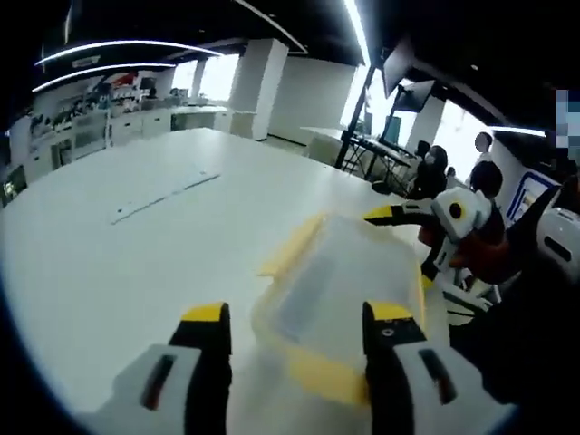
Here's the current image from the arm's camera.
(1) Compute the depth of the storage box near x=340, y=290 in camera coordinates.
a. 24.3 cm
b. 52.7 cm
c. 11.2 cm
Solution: a. 24.3 cm
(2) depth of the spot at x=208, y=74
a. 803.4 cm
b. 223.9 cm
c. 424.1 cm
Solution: c. 424.1 cm
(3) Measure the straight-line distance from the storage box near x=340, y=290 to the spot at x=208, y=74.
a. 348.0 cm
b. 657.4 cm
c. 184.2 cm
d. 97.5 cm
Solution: b. 657.4 cm
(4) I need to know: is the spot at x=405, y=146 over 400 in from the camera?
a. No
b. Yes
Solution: a. No
